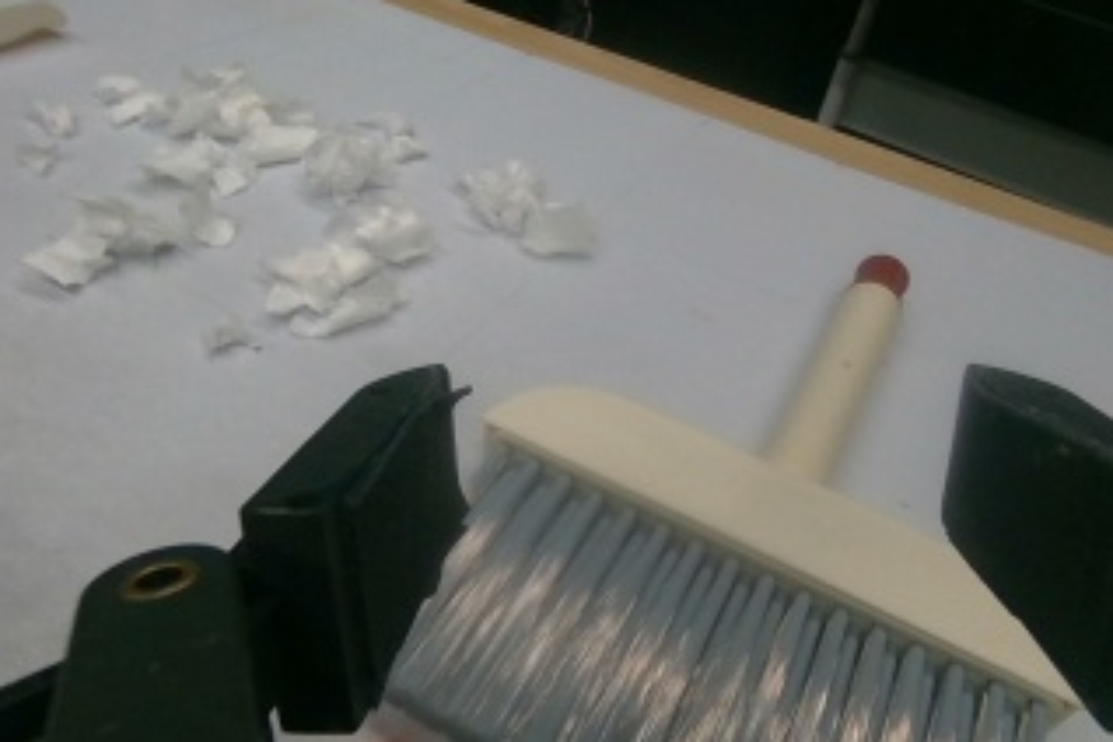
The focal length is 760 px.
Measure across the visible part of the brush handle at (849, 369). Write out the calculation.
Actual span ≈ 2.0 cm
Edges: (818, 354), (868, 378)
Span in pixels = sqrt((868 - 818)^2 + (378 - 354)^2) = 55 px
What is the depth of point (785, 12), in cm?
160.6
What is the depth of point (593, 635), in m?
0.179
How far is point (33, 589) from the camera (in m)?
0.172
